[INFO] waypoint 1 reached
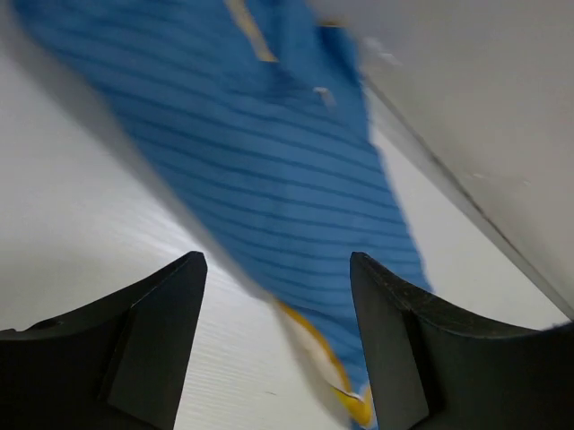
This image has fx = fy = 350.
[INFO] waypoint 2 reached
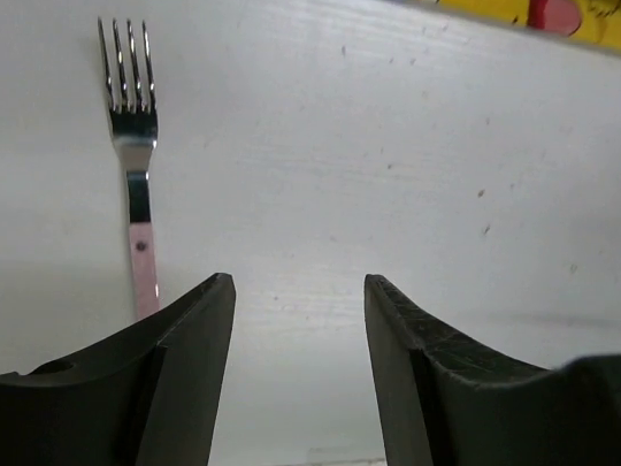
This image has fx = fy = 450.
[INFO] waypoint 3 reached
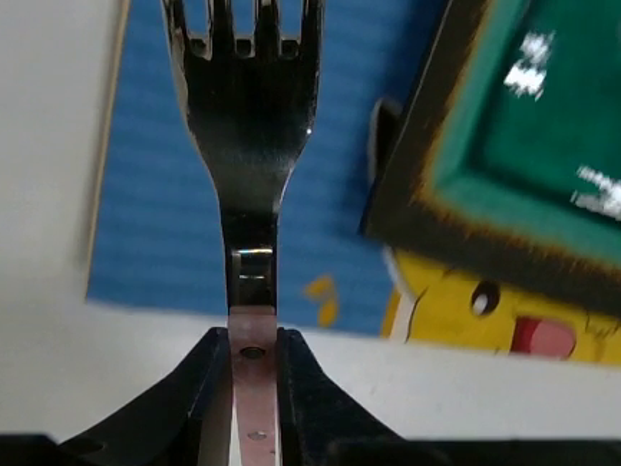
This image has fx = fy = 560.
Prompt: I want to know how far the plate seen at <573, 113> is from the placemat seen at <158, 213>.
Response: approx. 192 millimetres

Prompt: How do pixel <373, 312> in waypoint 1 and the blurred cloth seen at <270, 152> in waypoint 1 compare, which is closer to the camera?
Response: pixel <373, 312> in waypoint 1

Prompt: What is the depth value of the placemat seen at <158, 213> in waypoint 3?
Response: approx. 228 millimetres

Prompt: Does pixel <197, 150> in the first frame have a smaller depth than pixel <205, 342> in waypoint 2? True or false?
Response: false

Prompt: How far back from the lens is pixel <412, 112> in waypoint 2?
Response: approx. 272 millimetres

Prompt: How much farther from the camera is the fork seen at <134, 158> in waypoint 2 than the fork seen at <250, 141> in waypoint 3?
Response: 129 millimetres

